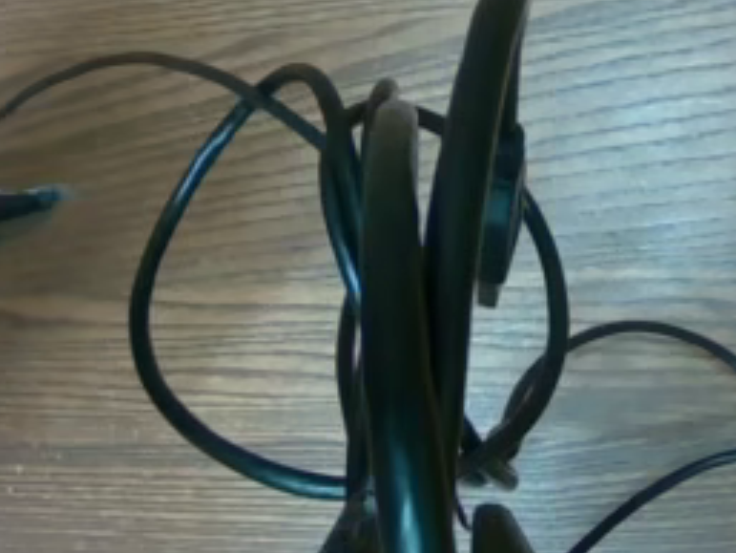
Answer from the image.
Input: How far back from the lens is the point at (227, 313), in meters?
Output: About 0.450 meters.
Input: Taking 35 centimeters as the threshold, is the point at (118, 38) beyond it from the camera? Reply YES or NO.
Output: YES
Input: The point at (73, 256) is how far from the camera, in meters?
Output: Roughly 0.473 meters.
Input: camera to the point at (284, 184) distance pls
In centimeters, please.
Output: The depth is 44.3 centimeters.
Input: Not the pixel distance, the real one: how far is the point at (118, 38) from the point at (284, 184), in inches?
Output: Best guess: 4.6 inches.
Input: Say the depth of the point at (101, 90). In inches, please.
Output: About 18.5 inches from the camera.
